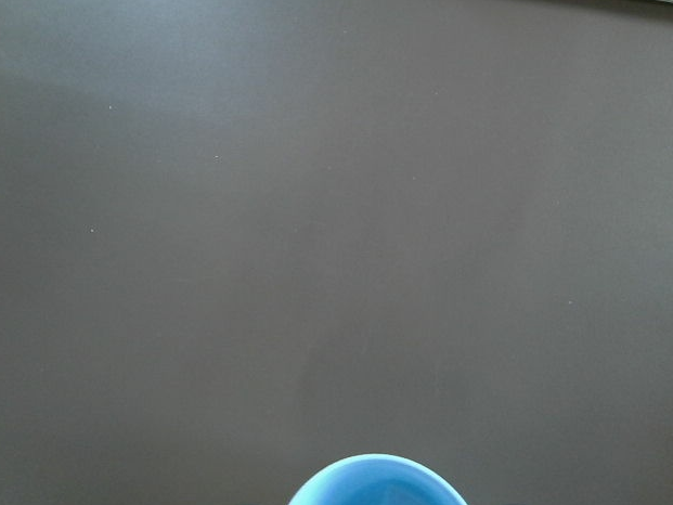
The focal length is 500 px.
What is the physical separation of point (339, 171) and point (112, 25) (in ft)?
0.873

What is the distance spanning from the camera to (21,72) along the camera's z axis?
0.433m

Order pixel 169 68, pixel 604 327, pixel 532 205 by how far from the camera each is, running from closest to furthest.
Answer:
1. pixel 604 327
2. pixel 532 205
3. pixel 169 68

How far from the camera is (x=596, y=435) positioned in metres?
0.248

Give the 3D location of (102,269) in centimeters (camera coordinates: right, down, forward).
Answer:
(-15.8, 1.1, 33.7)

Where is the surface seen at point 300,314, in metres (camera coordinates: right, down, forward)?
(-0.021, 0.037, 0.300)

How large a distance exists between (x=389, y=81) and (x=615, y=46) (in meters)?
0.153

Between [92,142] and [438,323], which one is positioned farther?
[92,142]

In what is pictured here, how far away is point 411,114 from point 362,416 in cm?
20.1

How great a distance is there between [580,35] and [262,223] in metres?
0.255

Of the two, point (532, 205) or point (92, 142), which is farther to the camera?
point (92, 142)

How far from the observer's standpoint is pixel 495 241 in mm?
297

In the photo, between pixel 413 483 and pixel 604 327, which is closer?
pixel 413 483

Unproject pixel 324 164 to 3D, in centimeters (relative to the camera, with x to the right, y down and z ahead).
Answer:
(-0.8, -6.0, 34.0)

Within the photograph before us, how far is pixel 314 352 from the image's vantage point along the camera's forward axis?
289 millimetres

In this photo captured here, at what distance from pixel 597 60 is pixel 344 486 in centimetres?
31.2

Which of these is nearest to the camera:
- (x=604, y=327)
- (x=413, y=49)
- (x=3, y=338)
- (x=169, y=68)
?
(x=604, y=327)

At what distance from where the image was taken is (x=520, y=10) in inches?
14.30

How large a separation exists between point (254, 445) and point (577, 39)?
337mm

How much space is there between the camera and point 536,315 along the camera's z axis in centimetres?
27.6

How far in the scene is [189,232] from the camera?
33.7cm

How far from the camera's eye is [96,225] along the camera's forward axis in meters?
0.353

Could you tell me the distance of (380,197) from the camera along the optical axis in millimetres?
322
